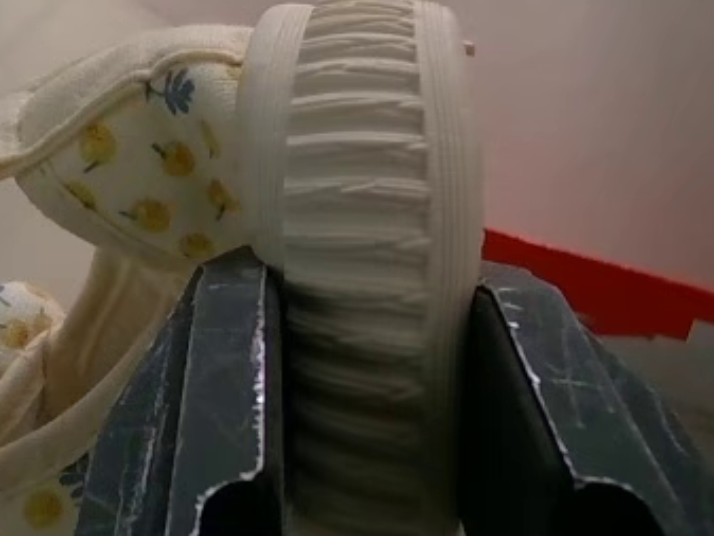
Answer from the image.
<question>Given the spot at <94, 229> and the spot at <473, 164>, return the one farther from the camera.</question>
<answer>the spot at <94, 229></answer>
<question>I need the actual distance from the spot at <94, 229> to the spot at <329, 431>, not the on-screen one. No need to be exact. Write numbers in words.</question>
<answer>five centimetres</answer>
<question>Find the depth of the spot at <443, 68>. No need to be exact. Write numbers in words.</question>
<answer>nine centimetres</answer>
<question>How far away does the spot at <494, 340> sit from the point where this was shot? No need to be exact. Write numbers in words.</question>
<answer>eight centimetres</answer>
<question>Estimate how far from the lens the spot at <342, 73> is. No need to be exact. Write numbers in words.</question>
<answer>nine centimetres</answer>
<question>The spot at <276, 304> — depth? No need to be exact. Write numbers in words.</question>
<answer>eight centimetres</answer>
<question>I'd like to know the distance between the spot at <276, 304> and the spot at <342, 73>. No need to be exact. Write numbers in words.</question>
<answer>three centimetres</answer>
<question>From where this photo was taken, how far away is the spot at <329, 431>? No need to be exact. Write numbers in words.</question>
<answer>nine centimetres</answer>
